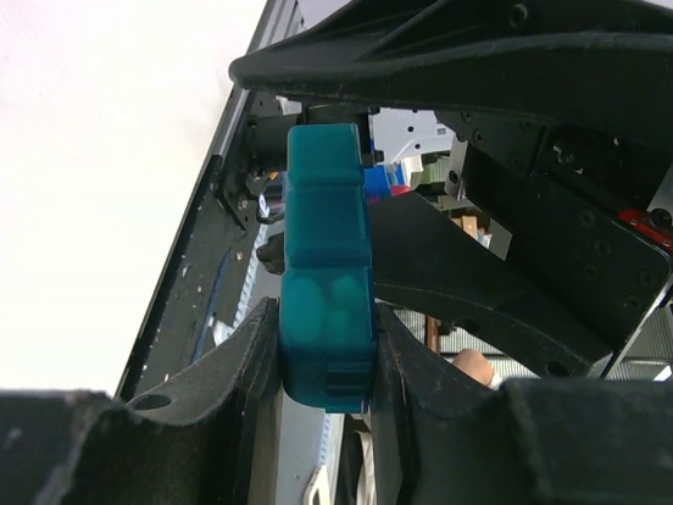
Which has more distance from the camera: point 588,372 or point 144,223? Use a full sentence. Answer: Of point 144,223 and point 588,372, the one farther from the camera is point 144,223.
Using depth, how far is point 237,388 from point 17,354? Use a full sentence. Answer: The vector from point 237,388 to point 17,354 has a length of 10 inches.
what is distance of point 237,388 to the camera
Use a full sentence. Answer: From where the picture was taken, point 237,388 is about 3 inches away.
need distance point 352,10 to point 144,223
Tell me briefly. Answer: The estimated distance from point 144,223 to point 352,10 is 11 inches.
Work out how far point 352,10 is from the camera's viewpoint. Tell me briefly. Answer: The camera depth at point 352,10 is 6 inches.
